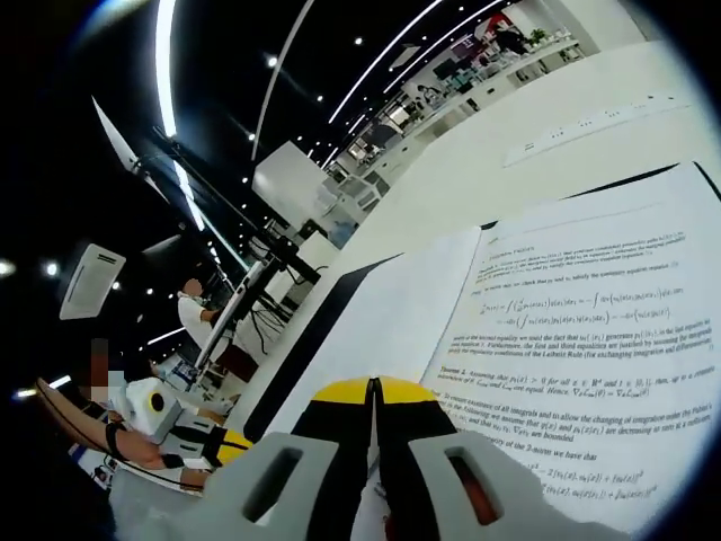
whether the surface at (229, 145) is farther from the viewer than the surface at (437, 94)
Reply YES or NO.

NO

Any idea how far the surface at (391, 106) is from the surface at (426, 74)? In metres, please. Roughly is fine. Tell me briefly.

1.2 m or so.

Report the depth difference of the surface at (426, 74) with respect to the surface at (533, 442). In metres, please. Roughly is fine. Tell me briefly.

3.7 m more distance.

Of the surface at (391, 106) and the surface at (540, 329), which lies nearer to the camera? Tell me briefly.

Closer: the surface at (540, 329)

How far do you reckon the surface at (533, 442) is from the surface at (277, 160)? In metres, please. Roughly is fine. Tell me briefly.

~5.1 m

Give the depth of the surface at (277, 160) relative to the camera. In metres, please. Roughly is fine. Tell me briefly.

Roughly 4.1 m from the viewpoint.

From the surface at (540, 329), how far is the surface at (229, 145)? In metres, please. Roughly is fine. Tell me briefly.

Around 4.3 m.

